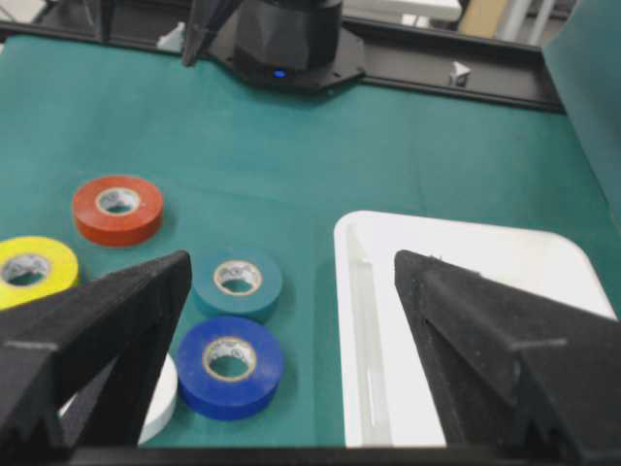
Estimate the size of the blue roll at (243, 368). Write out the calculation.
Physical size ≈ 7.0 cm
Endpoints: (177, 368), (282, 368)
Apparent size = 282 − 177 = 105 px
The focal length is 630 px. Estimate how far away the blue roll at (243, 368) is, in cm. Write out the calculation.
Distance from the camera = focal length × physical size / apparent size = 630 × 7.0 / 105 = 42.0 cm
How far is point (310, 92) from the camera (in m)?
0.726
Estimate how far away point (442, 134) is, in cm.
73.1
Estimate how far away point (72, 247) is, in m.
0.502
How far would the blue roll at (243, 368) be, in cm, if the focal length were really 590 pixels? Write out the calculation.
Distance from the camera = focal length × physical size / apparent size = 590 × 7.0 / 105 = 39.3 cm
